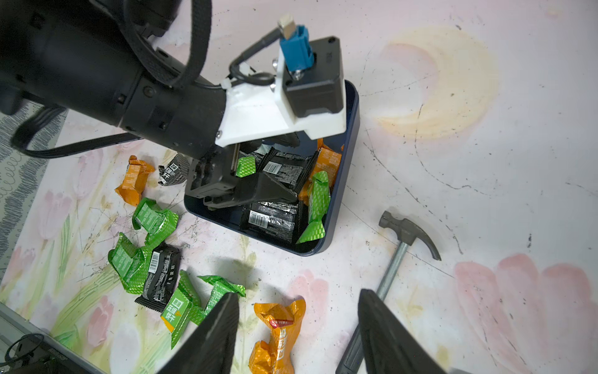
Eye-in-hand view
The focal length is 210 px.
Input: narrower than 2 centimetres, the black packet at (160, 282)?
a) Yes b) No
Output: b
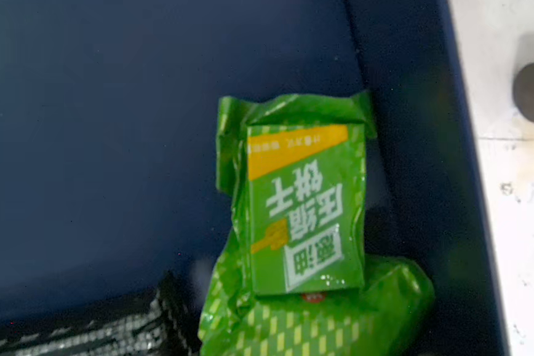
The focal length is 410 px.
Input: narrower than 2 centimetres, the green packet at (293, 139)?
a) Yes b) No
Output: b
